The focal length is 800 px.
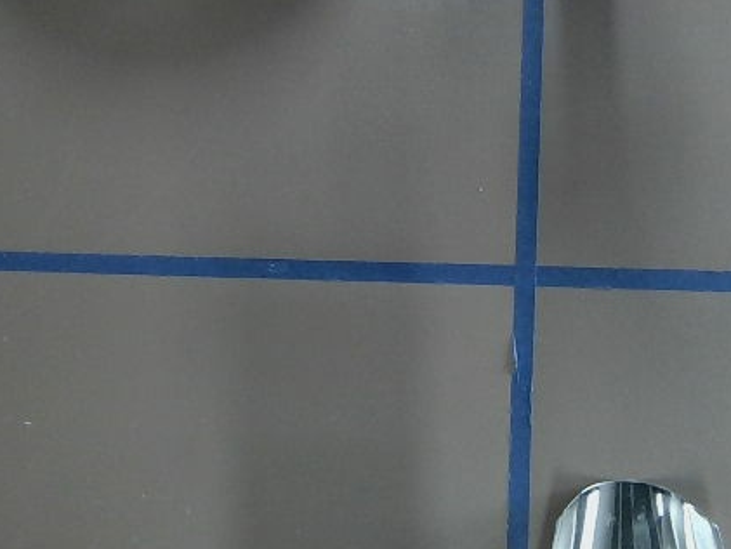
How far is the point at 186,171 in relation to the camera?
40.5 cm

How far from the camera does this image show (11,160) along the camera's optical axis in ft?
1.377

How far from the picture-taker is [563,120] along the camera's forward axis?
0.378 m

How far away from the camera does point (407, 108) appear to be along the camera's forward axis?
1.280 ft

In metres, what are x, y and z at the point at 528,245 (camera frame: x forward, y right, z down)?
(0.377, 0.078, -0.014)

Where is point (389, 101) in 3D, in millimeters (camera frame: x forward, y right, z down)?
(392, 12, -85)

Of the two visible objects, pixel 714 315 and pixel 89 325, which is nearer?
pixel 714 315

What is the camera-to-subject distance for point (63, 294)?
1.350 feet

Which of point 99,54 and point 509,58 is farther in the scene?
point 99,54

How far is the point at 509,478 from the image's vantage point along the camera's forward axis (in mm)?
373

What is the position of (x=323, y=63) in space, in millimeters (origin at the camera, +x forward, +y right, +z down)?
(398, -20, -104)

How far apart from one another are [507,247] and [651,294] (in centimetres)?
7.1

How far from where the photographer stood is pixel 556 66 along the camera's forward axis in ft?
1.246

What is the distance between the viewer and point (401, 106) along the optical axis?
390mm

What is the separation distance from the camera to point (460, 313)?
1.248 ft

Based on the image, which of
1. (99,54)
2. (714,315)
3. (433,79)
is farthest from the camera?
(99,54)

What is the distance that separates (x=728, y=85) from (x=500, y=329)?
0.158 meters

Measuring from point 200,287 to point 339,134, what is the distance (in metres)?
0.101

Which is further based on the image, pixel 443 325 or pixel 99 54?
pixel 99 54

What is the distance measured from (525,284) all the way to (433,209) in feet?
0.187

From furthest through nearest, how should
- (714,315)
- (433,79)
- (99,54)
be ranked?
1. (99,54)
2. (433,79)
3. (714,315)

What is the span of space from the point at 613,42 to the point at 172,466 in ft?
0.967

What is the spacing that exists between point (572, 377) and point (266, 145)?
18.6 cm
